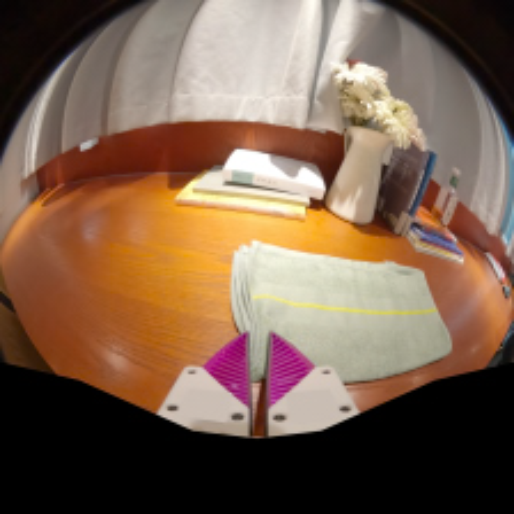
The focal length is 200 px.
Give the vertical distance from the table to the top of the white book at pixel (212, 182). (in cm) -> 3.1 centimeters
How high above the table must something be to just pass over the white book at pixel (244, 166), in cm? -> 8.3 centimeters
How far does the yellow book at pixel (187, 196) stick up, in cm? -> 1.8 centimeters
